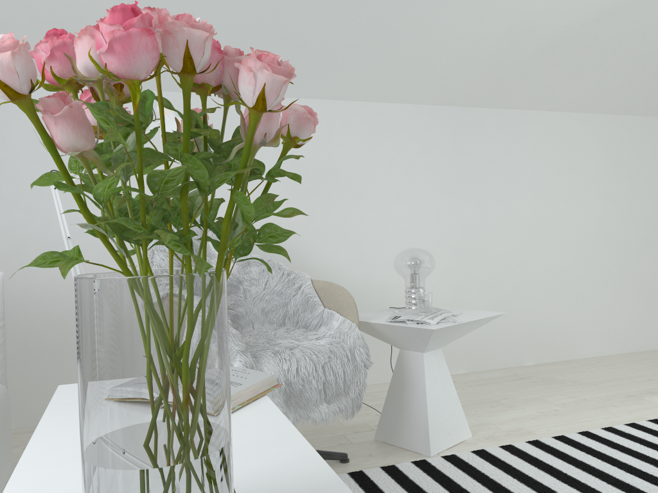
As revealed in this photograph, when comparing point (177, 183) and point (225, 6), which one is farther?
point (225, 6)

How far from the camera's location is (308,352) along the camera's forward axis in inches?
76.1

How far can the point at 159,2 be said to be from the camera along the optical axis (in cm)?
246

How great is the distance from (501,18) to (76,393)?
266cm

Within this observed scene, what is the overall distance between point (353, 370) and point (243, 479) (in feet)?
4.16

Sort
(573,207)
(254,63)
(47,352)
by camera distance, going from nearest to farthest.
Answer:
(254,63) < (47,352) < (573,207)

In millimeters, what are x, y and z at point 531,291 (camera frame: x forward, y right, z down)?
(3634, 1289, 289)

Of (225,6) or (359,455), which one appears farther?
(225,6)

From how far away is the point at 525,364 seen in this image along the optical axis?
11.9 ft

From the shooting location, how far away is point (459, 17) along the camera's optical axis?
286 cm

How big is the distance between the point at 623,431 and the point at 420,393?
2.95ft

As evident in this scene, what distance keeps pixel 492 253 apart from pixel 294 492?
299cm

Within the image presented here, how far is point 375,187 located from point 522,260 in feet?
3.62

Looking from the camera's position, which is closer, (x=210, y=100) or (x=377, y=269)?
(x=210, y=100)

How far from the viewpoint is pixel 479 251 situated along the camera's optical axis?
3507mm

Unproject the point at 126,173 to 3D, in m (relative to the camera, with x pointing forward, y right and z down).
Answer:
(0.64, -0.23, -0.08)

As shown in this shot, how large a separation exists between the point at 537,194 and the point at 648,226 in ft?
3.11

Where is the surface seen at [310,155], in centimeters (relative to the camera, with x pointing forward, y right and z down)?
(315, -10, -50)

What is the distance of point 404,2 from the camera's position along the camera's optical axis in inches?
107

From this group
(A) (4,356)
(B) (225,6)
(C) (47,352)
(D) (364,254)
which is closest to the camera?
(A) (4,356)

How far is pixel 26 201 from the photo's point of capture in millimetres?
2696

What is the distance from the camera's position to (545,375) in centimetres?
336

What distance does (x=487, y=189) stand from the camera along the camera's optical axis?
11.6ft
